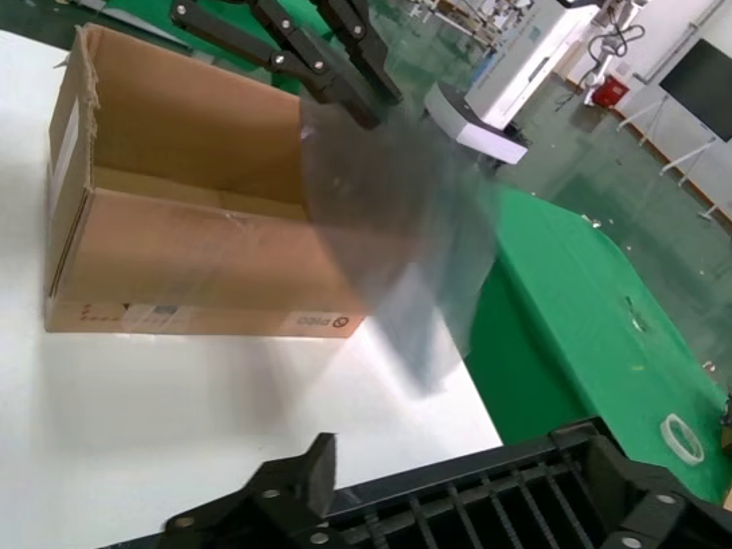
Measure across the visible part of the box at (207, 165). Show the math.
Real span ~ 28.1 cm
Opposite edges: (204, 332), (210, 66)
Span in the image = sqrt((210 - 204)**2 + (332 - 66)**2) = 266 px
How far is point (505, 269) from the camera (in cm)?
109.7
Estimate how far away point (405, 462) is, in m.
0.55
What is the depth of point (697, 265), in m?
5.33
